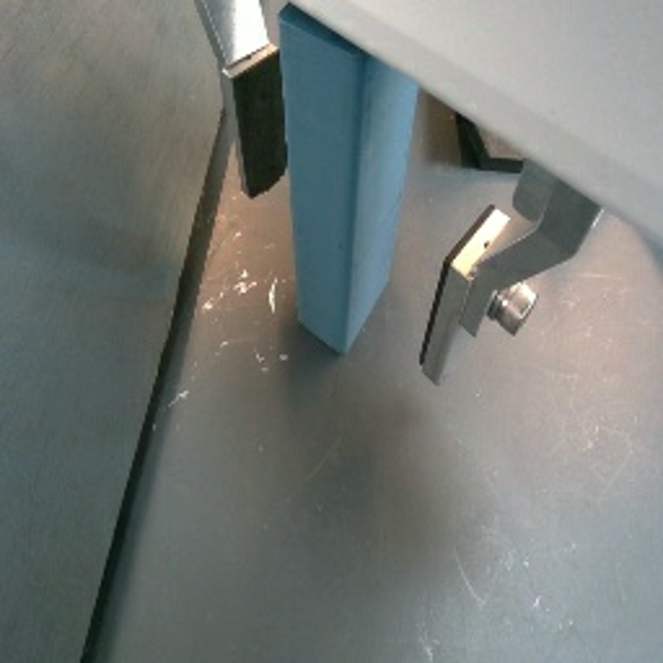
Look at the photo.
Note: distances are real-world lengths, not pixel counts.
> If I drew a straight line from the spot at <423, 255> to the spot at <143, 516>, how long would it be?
approximately 149 mm
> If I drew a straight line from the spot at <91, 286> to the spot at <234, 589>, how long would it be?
approximately 98 mm
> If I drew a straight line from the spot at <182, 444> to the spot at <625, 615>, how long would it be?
approximately 163 mm
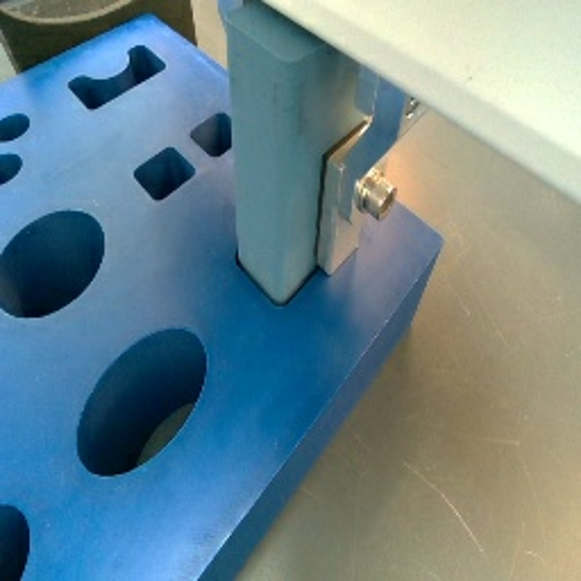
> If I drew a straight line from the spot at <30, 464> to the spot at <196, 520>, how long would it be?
approximately 56 mm
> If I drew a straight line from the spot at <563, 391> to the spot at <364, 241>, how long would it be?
approximately 118 mm
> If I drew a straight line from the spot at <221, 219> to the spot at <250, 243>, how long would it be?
approximately 29 mm
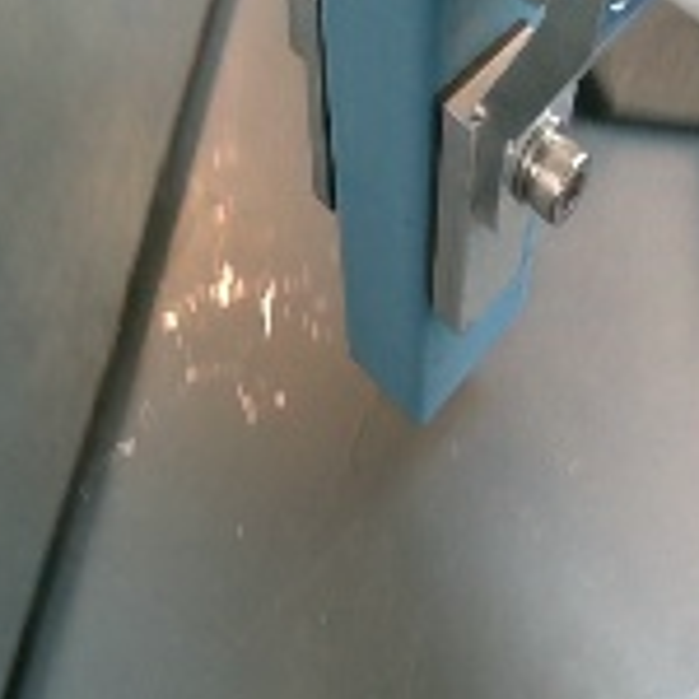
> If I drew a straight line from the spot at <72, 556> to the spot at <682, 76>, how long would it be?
approximately 232 mm
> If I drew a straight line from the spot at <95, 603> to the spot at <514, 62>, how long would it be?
approximately 141 mm
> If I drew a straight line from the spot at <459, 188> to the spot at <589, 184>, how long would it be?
approximately 134 mm
